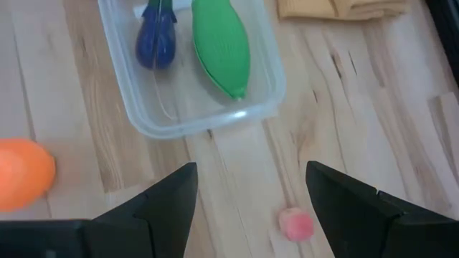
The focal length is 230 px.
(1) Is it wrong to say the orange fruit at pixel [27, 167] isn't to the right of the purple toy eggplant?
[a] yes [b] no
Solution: [b]
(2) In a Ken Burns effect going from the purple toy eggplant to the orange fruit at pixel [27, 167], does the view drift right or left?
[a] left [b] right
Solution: [a]
